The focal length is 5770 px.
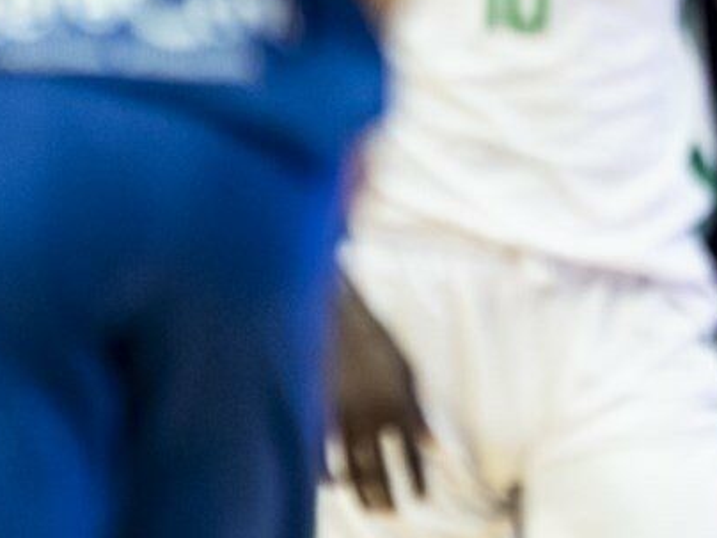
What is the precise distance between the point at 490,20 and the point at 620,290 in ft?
1.17

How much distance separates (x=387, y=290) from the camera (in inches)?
255

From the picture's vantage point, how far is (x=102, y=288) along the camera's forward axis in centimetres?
346

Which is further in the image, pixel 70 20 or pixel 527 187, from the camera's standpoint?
pixel 527 187

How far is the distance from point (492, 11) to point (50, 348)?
310 cm

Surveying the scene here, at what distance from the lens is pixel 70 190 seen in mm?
3424

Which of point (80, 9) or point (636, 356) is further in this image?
point (636, 356)

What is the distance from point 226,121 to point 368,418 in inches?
105

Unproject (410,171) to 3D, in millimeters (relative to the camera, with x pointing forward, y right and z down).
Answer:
(6579, 60, -111)

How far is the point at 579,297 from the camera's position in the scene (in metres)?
6.36

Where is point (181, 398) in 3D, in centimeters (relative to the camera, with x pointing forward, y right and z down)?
(359, -11, 8)

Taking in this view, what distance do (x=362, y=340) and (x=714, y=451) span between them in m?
0.41

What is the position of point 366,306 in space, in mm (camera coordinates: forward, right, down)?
(6389, 9, 41)

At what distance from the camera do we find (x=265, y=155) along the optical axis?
11.9ft

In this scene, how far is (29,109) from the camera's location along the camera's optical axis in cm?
345

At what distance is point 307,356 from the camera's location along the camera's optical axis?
12.1 ft

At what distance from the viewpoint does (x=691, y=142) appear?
21.7 feet

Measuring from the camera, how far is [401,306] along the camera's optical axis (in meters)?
6.46

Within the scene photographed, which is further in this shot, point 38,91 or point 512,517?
point 512,517

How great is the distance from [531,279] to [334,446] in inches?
13.1

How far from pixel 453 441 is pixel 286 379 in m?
2.83
